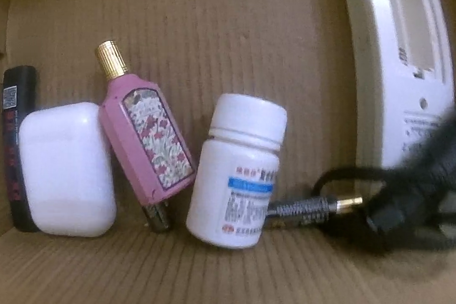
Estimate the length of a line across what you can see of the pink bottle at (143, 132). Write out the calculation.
True size ≈ 2.1 cm
Edges: (112, 147), (173, 118)
Apparent size = √((173 - 112)² + (147 - 118)²) = 68 px
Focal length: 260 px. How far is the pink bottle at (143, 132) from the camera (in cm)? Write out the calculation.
Depth = focal length · true size / apparent size = 260 · 2.1 / 68 = 8.0 cm
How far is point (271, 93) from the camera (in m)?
0.081
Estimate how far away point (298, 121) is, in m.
0.082
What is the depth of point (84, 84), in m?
0.085
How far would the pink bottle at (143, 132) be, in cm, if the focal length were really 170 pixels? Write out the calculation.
Depth = focal length · true size / apparent size = 170 · 2.1 / 68 = 5.2 cm
